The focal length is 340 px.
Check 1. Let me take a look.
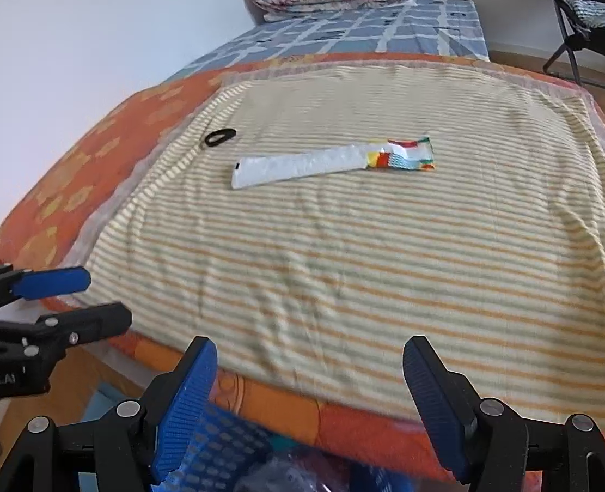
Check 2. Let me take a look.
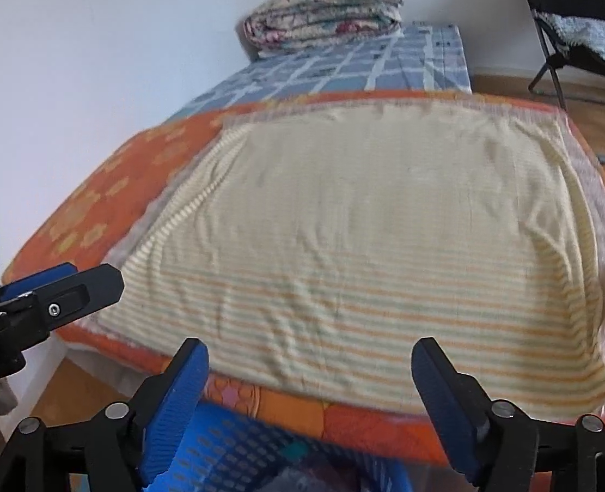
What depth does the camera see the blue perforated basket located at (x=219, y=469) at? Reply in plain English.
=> I'd estimate 33.1 centimeters.
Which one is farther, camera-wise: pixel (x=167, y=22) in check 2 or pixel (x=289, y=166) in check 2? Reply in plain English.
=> Pixel (x=167, y=22) in check 2, I'd say.
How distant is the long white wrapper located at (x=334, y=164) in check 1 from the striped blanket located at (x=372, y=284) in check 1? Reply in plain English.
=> I'd say 13.2 centimeters.
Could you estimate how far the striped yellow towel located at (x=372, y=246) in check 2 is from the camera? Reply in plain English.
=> About 31.3 centimeters from the camera.
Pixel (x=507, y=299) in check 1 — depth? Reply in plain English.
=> Approximately 19.3 centimeters.
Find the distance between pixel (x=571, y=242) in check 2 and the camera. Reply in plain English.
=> Somewhere near 24.4 centimeters.
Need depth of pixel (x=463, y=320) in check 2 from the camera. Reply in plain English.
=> About 23.5 centimeters from the camera.
